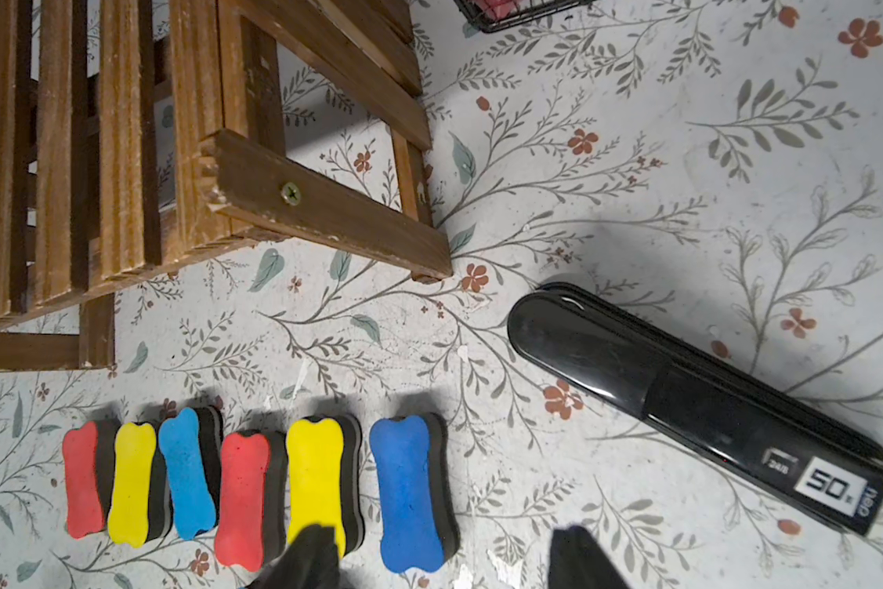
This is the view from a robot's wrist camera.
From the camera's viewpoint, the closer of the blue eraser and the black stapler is the black stapler.
